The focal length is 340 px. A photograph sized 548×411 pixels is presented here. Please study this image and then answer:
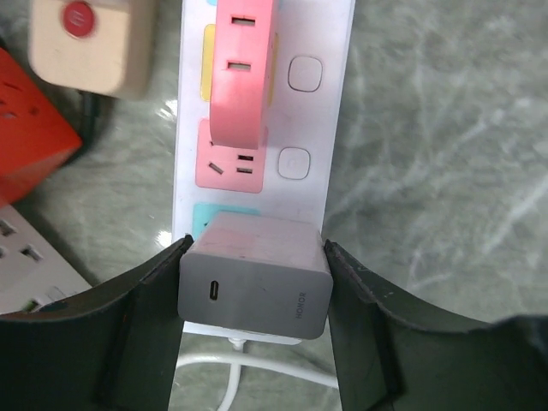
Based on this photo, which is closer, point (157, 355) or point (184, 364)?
point (157, 355)

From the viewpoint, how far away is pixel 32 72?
0.612ft

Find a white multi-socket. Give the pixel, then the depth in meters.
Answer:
[26, 265], 0.181 meters

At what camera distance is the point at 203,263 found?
0.372ft

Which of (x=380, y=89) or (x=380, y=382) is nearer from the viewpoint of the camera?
(x=380, y=382)

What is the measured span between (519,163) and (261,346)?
19.3 cm

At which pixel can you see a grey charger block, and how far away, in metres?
(253, 278), 0.114 metres

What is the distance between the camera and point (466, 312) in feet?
0.70

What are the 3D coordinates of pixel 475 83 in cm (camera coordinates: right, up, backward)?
(11.1, 6.8, -18.2)

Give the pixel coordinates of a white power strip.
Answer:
(322, 128)

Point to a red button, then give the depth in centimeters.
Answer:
[79, 19], 15.2 centimeters

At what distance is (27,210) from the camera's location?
0.21 metres

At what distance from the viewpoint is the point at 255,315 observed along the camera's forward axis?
0.381 ft

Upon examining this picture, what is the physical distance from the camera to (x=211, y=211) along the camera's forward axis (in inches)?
6.60

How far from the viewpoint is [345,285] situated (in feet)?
0.35

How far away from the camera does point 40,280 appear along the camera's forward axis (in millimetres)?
184

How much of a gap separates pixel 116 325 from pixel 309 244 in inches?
3.20

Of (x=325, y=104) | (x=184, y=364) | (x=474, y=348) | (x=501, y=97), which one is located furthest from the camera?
(x=184, y=364)

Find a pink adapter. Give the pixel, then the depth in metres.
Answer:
(242,77), 0.119 metres

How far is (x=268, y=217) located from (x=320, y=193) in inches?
1.12

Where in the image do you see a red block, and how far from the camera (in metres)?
[30,128], 0.155 metres

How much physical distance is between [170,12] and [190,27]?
41mm

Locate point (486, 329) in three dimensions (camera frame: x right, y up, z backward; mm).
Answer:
(27, -15, -41)
